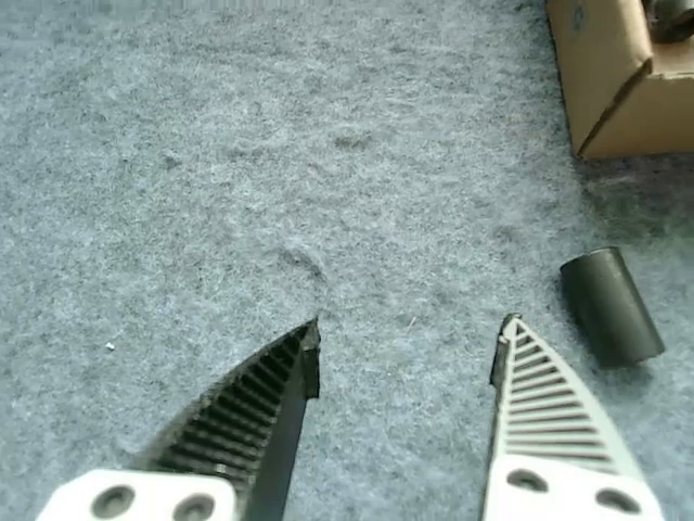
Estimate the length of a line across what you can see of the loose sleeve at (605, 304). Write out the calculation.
Real size ≈ 3.3 cm
Edges: (582, 255), (633, 363)
Size in the image = sqrt((633 - 582)^2 + (363 - 255)^2) = 119 px
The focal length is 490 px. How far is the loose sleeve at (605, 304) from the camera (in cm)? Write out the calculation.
Depth = focal length * real size / size in the image = 490 * 3.3 / 119 = 13.6 cm
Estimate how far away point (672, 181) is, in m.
0.164
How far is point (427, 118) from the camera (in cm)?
18.3
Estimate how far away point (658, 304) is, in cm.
15.5
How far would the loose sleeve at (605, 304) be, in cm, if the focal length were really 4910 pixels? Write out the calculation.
Depth = focal length * real size / size in the image = 4910 * 3.3 / 119 = 136.2 cm
